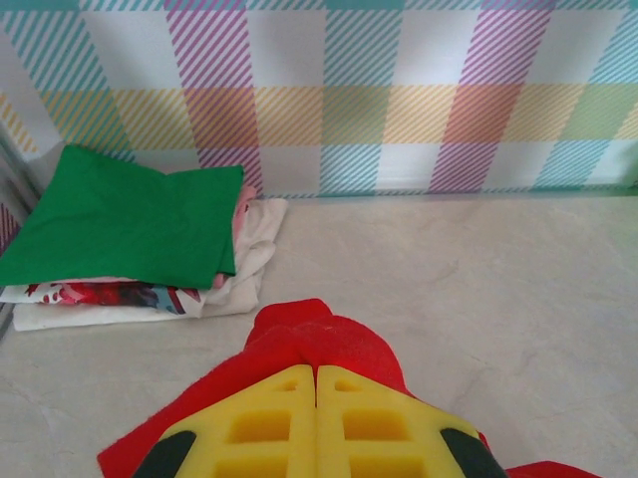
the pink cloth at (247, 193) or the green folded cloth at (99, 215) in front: The green folded cloth
